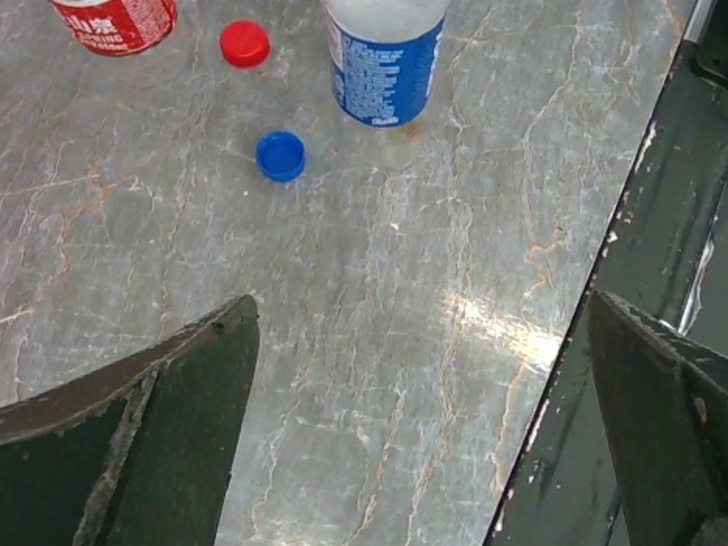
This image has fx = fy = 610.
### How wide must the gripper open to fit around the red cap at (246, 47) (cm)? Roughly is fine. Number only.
3

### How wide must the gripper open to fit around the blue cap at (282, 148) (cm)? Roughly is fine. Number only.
3

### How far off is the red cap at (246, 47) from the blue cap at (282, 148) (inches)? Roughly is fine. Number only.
3

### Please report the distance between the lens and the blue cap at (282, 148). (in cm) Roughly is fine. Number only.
39

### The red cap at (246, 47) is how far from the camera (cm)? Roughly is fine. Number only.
41

